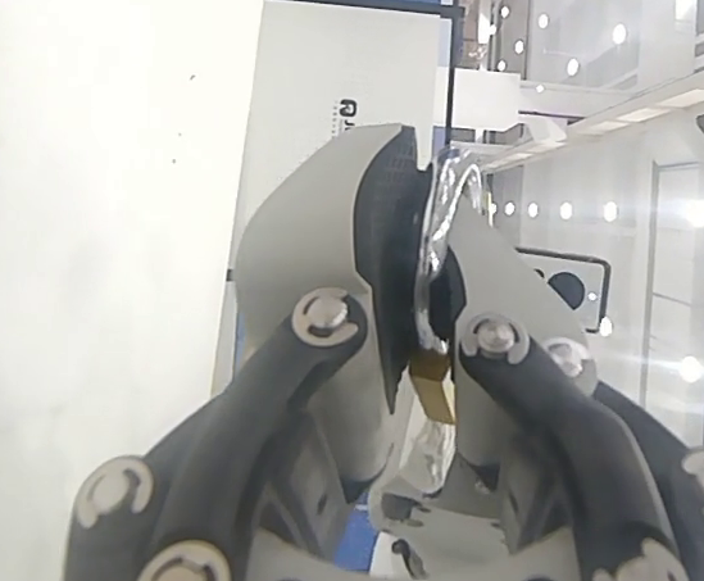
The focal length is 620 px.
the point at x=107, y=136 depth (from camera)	32 cm.
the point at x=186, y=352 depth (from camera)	57 cm.
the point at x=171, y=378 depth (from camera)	53 cm.
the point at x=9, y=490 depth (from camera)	28 cm.
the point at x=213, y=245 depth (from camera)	61 cm.
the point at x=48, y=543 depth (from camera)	33 cm.
